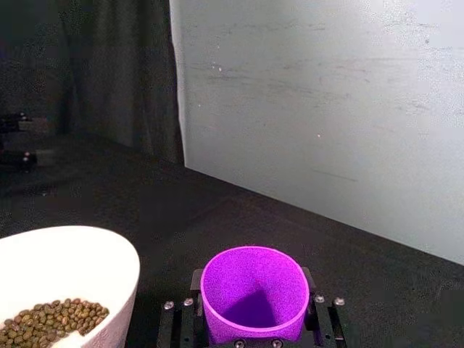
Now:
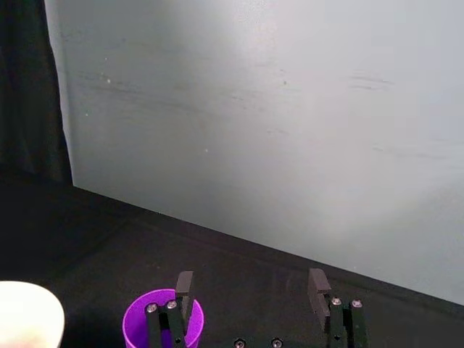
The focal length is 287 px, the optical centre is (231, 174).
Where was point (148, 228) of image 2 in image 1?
[249, 208]
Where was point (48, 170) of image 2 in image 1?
[165, 157]
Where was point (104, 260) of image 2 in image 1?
[200, 234]
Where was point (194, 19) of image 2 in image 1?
out of view
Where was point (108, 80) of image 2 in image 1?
[219, 69]
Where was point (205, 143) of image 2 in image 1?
[318, 126]
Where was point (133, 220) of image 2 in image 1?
[234, 198]
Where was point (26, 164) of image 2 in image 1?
[148, 151]
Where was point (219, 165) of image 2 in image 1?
[333, 152]
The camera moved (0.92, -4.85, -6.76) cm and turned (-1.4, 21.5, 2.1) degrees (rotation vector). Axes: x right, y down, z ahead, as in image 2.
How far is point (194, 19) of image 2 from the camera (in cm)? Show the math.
Same point in image 1: out of view, so can't triangulate
Depth ≈ 68.4 cm
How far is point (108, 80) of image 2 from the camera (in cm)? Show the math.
Same point in image 1: (219, 69)
Lens distortion: small
Without the rotation = (219, 69) rotated by (1.4, -21.5, -2.1) degrees = (99, 53)
Disparity in y = 53 - 80 = -27 px
Pixels from centre = 53 - 174 = -121 px
Depth = (focal length * move down - pixels from centre * move ahead) / disparity = (287 * (-4.85) - (-121) * (-6.76)) / (-27) = (-1391.95 - 817.96) / (-27) = -2209.91 / (-27) = 81.8 cm
